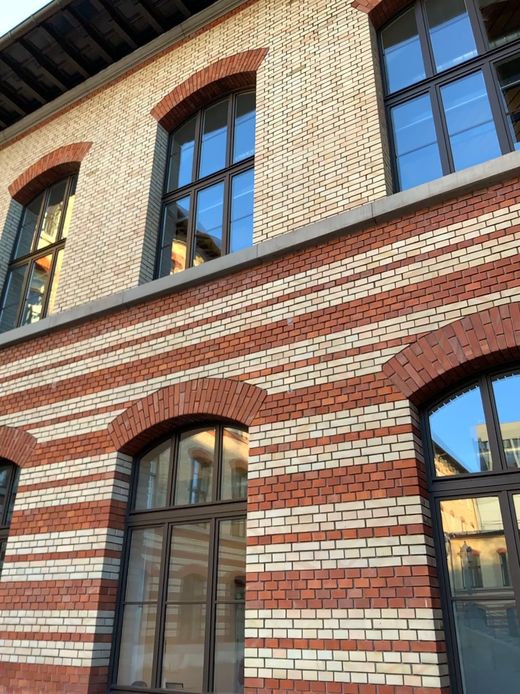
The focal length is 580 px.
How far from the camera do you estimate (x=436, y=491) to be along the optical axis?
4.60m

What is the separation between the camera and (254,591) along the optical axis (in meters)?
4.89

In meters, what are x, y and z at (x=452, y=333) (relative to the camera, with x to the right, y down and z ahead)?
(1.61, -0.05, 4.82)

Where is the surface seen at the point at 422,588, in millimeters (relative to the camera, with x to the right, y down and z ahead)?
(1172, 1779, 4160)

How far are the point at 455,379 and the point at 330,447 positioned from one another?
1176 millimetres

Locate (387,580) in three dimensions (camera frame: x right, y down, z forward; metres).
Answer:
(0.95, 1.77, 4.28)

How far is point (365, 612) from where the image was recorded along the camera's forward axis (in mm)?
4254

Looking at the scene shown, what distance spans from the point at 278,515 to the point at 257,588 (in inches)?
24.5

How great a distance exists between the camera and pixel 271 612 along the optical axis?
4711 millimetres

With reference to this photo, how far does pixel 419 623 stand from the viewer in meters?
4.07

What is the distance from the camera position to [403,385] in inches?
191

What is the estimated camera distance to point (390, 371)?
4918 millimetres

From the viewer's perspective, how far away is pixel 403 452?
15.1 feet

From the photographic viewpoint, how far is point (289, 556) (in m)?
4.79
